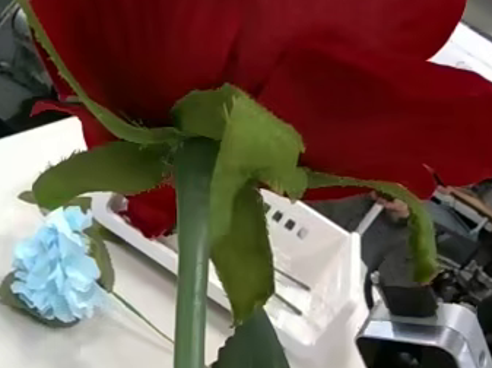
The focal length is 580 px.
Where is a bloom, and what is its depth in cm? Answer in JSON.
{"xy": [57, 270], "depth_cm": 57.0}
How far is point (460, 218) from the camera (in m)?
4.699
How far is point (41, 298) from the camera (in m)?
0.573
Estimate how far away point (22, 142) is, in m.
0.890
